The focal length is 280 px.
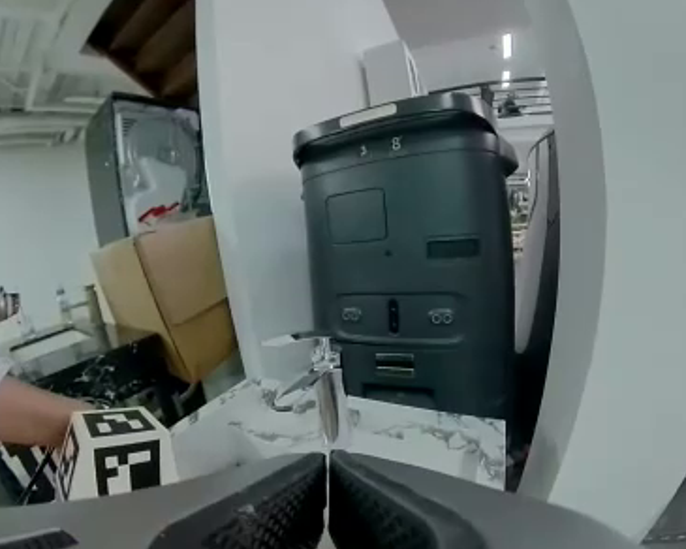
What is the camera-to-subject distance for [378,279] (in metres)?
0.712

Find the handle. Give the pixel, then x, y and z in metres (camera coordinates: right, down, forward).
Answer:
[327,360], at (-0.018, 0.106, 0.343)

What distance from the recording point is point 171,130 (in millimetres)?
1466

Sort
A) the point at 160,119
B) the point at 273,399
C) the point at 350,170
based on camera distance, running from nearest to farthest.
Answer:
the point at 273,399 → the point at 350,170 → the point at 160,119

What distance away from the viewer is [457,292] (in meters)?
0.641

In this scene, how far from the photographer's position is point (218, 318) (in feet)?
2.833

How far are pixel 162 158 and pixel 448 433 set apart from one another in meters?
1.821

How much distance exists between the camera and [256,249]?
0.869m

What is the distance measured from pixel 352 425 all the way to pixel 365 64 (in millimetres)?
2054

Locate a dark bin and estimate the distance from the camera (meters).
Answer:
[416, 250], 0.662 meters

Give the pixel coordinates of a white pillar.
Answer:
(602, 168)

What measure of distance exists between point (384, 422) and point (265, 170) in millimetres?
834

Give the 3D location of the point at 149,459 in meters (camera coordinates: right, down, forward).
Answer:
(-0.145, 0.136, 0.159)

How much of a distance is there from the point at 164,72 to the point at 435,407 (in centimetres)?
276.7

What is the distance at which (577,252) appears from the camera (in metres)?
0.346

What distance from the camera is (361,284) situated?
0.734 m

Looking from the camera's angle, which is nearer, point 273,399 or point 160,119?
point 273,399

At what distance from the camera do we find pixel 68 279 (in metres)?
2.123

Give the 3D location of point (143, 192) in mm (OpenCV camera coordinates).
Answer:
(-1055, -465, 1322)

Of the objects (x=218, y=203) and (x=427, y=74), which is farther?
(x=427, y=74)
